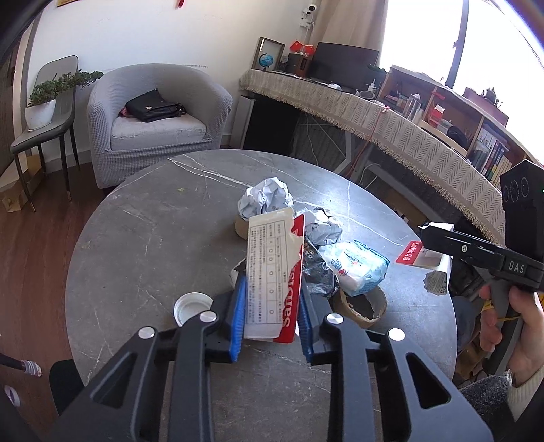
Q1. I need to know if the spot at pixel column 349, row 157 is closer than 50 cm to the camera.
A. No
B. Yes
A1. A. No

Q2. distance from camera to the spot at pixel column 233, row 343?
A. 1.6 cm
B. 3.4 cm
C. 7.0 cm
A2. C. 7.0 cm

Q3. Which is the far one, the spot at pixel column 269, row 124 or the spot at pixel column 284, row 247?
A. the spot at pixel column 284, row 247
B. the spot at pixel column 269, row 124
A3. B. the spot at pixel column 269, row 124

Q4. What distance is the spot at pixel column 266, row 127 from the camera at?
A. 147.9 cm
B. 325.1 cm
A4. A. 147.9 cm

